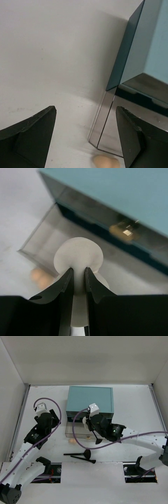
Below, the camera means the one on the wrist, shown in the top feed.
The left/right displacement of the drawer at (102, 121) relative to the tool tip is 1 inch to the right.
To center on the peach egg-shaped sponge at (107, 165), the arm must translate right.
Looking through the camera, the peach egg-shaped sponge at (107, 165) is about 12 inches away.
